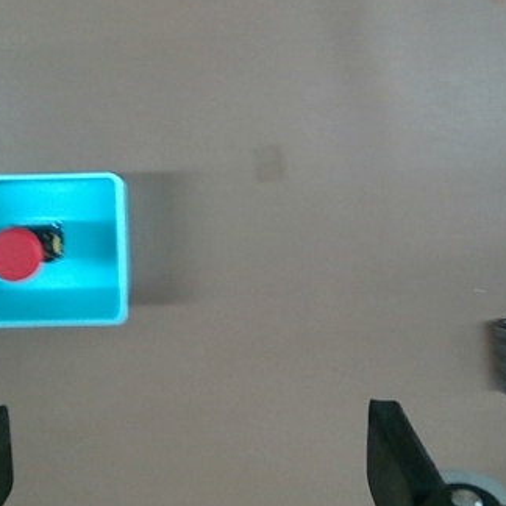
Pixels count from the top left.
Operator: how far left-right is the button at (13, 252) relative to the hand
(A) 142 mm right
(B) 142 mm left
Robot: B
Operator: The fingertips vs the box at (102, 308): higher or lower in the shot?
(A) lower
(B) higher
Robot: A
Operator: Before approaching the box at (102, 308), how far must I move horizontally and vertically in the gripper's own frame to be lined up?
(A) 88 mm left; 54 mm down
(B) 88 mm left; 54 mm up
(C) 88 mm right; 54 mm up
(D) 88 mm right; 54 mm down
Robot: A
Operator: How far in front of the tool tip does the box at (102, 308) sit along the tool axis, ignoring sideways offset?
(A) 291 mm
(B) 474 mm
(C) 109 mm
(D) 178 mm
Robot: A
